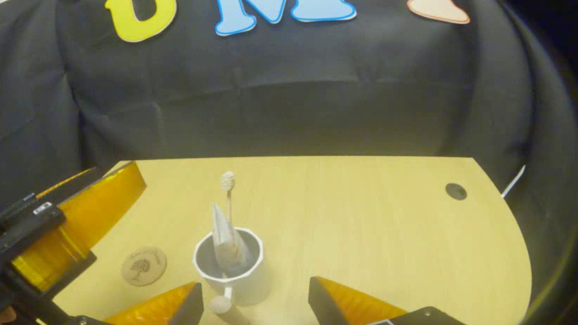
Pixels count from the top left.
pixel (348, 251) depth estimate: 30 centimeters
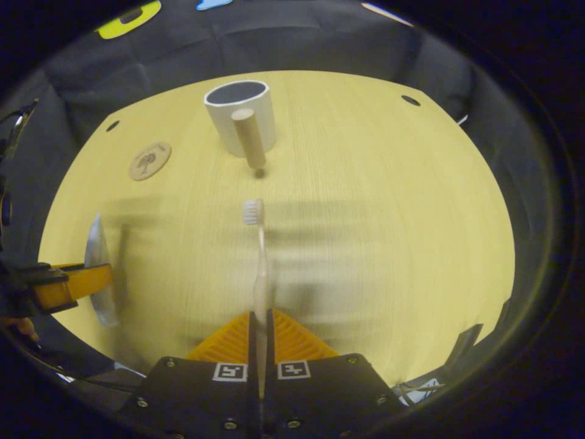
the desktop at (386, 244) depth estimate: 20 centimeters
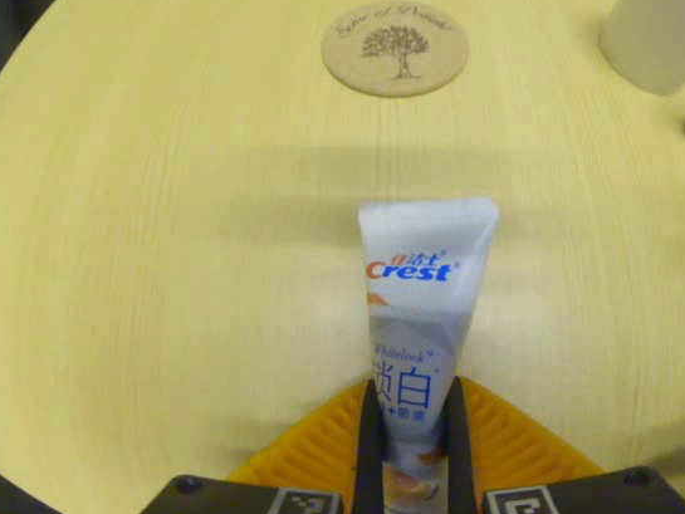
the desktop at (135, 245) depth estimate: 21 centimeters
